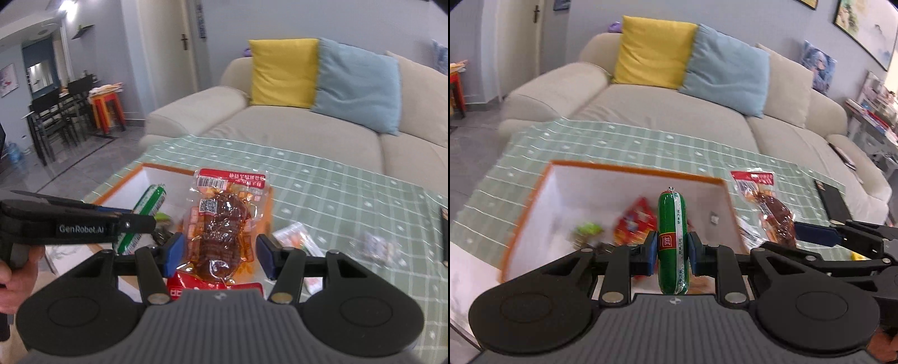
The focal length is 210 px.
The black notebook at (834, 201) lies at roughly fifty-eight centimetres from the camera.
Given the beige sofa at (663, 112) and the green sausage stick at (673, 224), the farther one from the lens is the beige sofa.
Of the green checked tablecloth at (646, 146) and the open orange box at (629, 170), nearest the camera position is the open orange box.
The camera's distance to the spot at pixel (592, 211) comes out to thirty-eight centimetres.
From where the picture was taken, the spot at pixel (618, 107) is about seventy-four centimetres away.
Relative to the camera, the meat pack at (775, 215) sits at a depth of eighteen centimetres.
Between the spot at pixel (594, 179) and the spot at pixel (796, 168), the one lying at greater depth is the spot at pixel (796, 168).
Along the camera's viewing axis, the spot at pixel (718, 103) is ninety-six centimetres out.
